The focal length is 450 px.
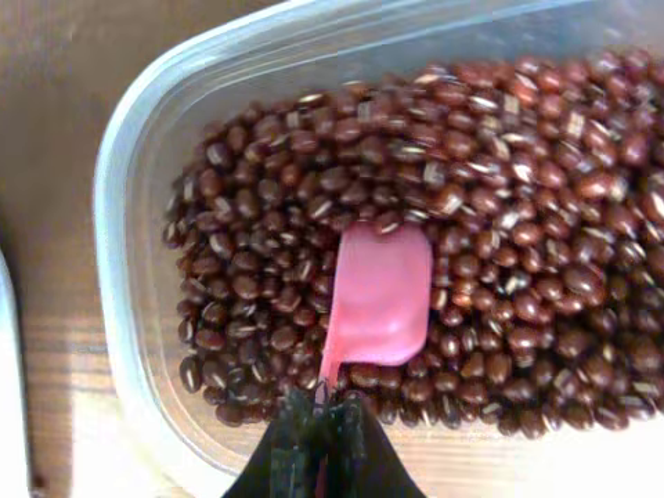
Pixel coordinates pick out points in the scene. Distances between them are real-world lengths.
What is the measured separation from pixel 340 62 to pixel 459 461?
14.0 cm

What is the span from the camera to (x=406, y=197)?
0.375 ft

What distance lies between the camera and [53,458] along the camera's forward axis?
22.7 centimetres

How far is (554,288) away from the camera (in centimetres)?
10.8

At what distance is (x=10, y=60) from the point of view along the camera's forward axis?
0.229m

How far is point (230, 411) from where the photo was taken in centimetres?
12.5

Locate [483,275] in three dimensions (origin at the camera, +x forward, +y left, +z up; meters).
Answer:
(0.111, -0.038, -0.007)

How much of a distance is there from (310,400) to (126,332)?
0.195 ft

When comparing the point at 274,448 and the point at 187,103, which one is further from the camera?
the point at 187,103

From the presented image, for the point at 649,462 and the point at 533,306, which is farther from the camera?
the point at 649,462

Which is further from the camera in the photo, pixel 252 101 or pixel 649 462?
pixel 649 462

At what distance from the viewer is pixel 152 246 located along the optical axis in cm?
12.3

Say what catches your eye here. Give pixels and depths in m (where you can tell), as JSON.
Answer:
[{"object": "pink spoon", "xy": [379, 298], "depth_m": 0.112}, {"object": "clear tub", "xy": [127, 166]}]

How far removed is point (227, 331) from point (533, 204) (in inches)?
3.45

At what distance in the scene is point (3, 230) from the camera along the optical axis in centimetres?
23.4

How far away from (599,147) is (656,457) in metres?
0.106

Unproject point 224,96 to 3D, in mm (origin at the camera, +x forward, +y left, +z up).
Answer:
(116, 28, 40)

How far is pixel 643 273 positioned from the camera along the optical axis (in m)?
0.106
